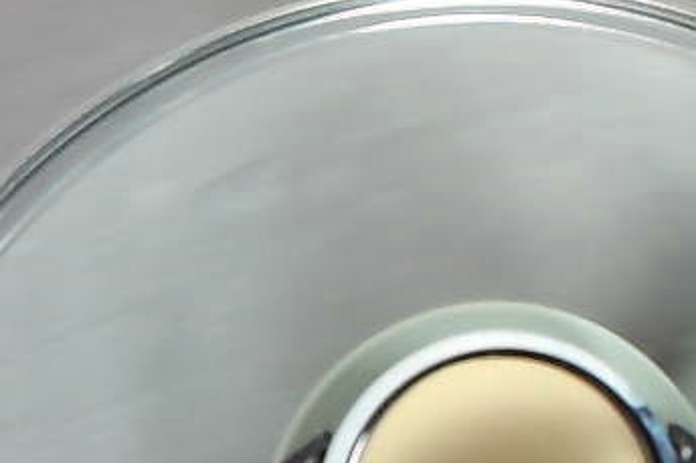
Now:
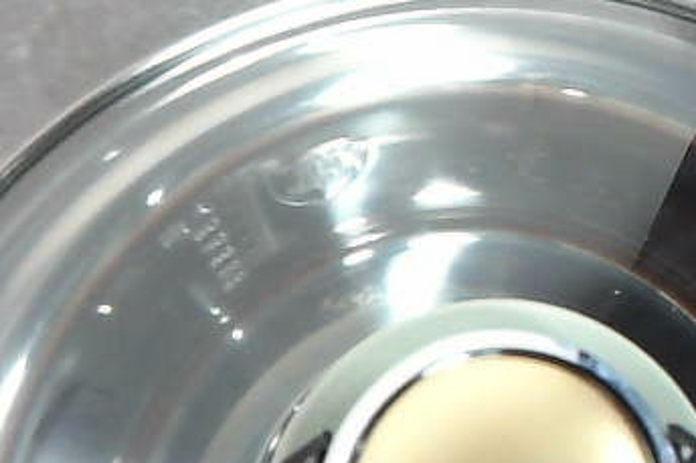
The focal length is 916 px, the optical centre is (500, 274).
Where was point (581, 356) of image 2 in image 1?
moved
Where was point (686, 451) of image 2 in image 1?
moved
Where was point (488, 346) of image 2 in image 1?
moved
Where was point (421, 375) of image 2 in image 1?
moved
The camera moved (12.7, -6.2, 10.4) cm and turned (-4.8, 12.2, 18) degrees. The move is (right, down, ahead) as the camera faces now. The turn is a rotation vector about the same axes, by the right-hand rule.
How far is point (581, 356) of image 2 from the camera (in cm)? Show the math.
Same point in image 1: it moved, so can't triangulate
Depth by eye: about 12.6 cm
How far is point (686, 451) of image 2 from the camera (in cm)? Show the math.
Same point in image 1: it moved, so can't triangulate
Depth by eye: about 13.2 cm
